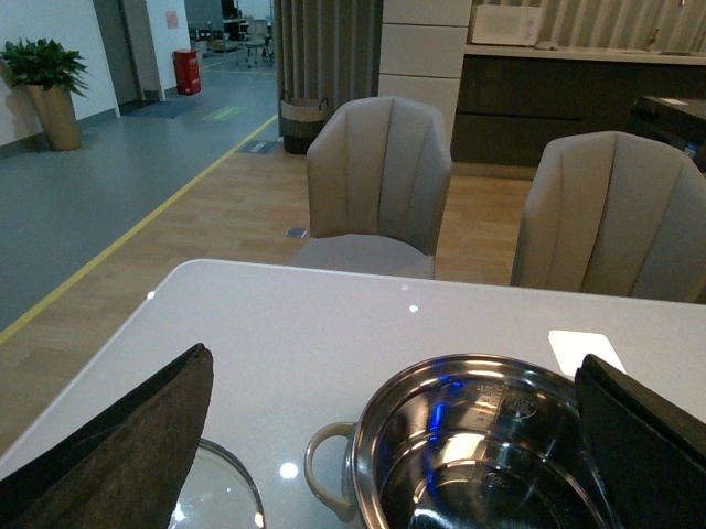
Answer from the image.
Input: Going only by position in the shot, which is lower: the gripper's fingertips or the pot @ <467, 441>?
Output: the pot @ <467, 441>
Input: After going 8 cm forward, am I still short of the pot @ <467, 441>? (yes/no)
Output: yes
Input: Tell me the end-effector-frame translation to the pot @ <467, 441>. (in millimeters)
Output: right: 101, then down: 279, then forward: 202
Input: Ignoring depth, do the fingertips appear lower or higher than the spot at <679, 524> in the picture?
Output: higher
